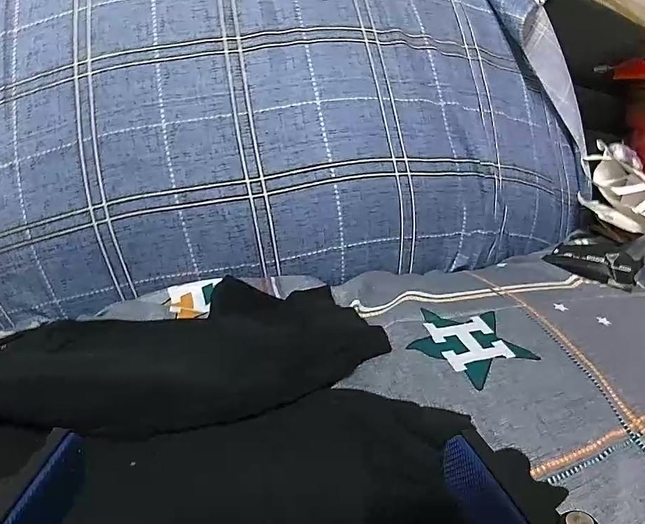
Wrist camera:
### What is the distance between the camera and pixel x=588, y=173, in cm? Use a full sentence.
The z-distance from the camera to pixel x=588, y=173 is 54.2 centimeters.

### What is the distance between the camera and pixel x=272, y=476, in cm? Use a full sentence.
The z-distance from the camera to pixel x=272, y=476 is 18.4 centimeters.

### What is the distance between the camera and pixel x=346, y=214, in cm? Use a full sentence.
The z-distance from the camera to pixel x=346, y=214 is 44.1 centimeters.

